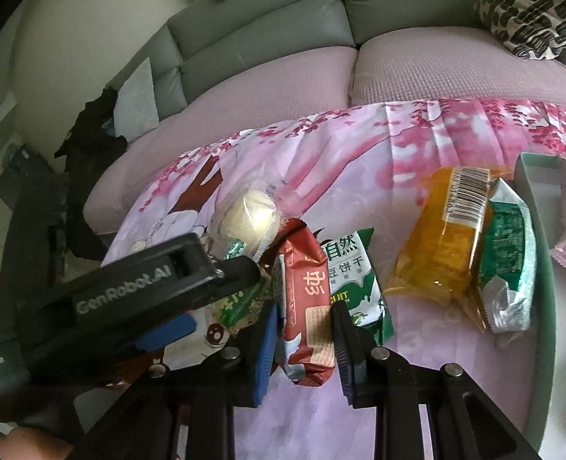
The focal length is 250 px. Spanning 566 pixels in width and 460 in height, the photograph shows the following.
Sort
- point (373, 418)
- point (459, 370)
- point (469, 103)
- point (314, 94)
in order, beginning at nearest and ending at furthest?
1. point (459, 370)
2. point (373, 418)
3. point (469, 103)
4. point (314, 94)

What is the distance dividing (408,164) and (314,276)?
0.144 meters

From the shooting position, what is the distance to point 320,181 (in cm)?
23.3

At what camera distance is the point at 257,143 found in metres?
0.325

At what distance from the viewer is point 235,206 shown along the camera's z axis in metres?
0.205

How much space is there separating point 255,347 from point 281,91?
0.523 meters

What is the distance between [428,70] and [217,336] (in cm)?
47.1

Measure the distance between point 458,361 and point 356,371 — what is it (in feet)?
0.283

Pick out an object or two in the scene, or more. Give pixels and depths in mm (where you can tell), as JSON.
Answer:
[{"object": "pink-and-grey sofa", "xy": [297, 39], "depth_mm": 680}, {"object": "red biscuit packet", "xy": [307, 300], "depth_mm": 113}, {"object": "green-and-white biscuit packet", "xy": [355, 280], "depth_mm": 137}, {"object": "green-and-silver packet", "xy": [505, 264], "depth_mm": 80}, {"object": "patterned cushion", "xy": [537, 11]}, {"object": "orange packet", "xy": [441, 248], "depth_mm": 105}]

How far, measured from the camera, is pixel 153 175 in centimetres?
60.8

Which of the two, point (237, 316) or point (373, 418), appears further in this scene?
point (237, 316)

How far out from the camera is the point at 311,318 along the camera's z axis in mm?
108

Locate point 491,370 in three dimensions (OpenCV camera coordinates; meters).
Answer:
(0.117, 0.078, 0.084)

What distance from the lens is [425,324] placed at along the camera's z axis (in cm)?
12.1

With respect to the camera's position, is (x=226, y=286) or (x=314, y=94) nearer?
(x=226, y=286)

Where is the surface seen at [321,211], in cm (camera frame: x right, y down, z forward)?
(3.3, -1.6, 21.0)

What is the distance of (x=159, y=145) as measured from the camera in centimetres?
66.5

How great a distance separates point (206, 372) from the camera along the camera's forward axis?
0.068m
